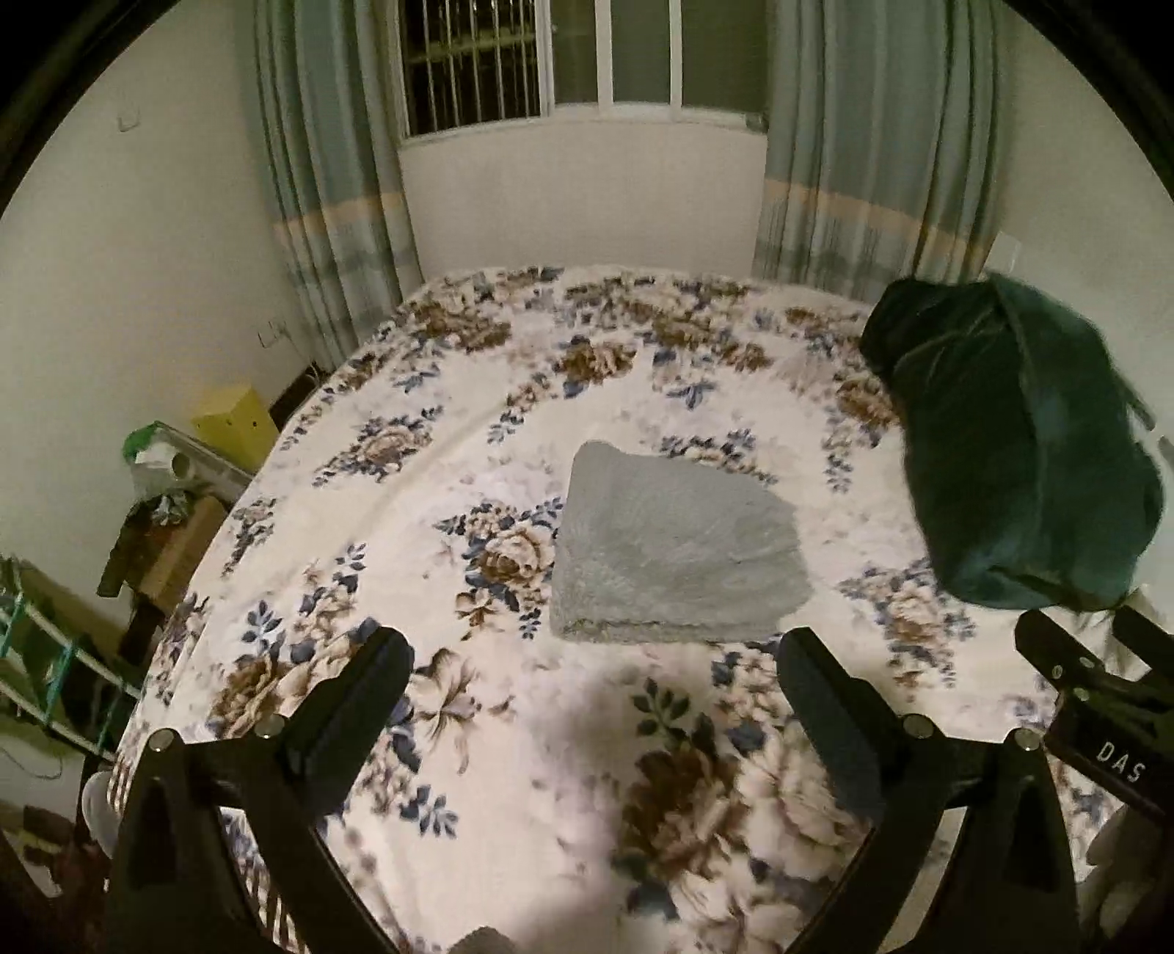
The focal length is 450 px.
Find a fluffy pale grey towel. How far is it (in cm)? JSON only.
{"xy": [666, 551], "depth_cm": 54.4}
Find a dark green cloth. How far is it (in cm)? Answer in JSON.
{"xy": [972, 372], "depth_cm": 53.8}
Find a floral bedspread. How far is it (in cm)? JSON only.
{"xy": [564, 796], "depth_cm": 35.3}
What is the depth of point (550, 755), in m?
0.382
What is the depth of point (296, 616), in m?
0.481
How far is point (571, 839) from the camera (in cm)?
32.3
